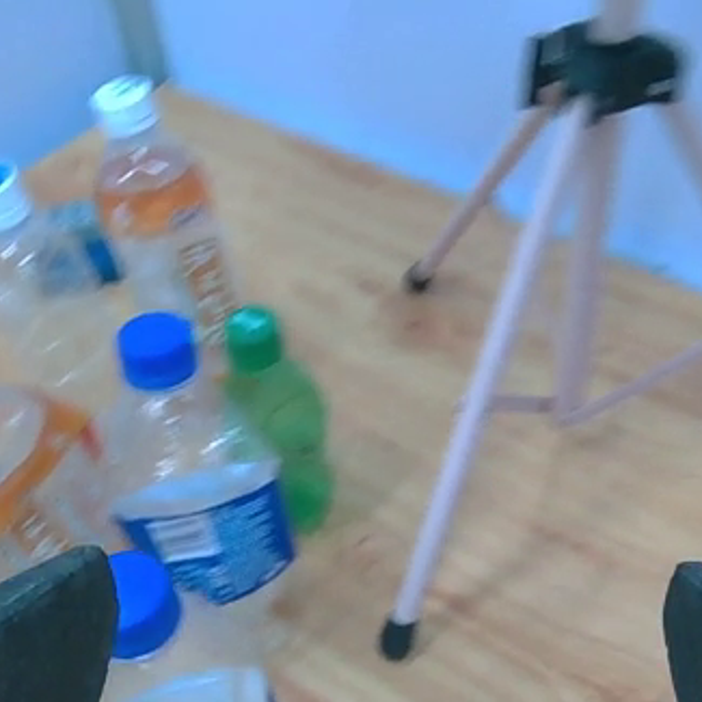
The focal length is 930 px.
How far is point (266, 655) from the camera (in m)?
0.528
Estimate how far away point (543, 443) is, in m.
0.623
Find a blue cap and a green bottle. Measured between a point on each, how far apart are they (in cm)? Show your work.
Blue cap: pixel (143, 582), depth ≈ 28.7 cm
Green bottle: pixel (268, 387), depth ≈ 48.8 cm
Difference in the image plane ≈ 7.6 cm
Depth difference = 48.8 - 28.7 = 20.1 cm
Total distance = √(difference in the image plane² + depth difference²) = √(7.6² + 20.1²) = 21.5 cm
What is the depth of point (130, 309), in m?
0.721
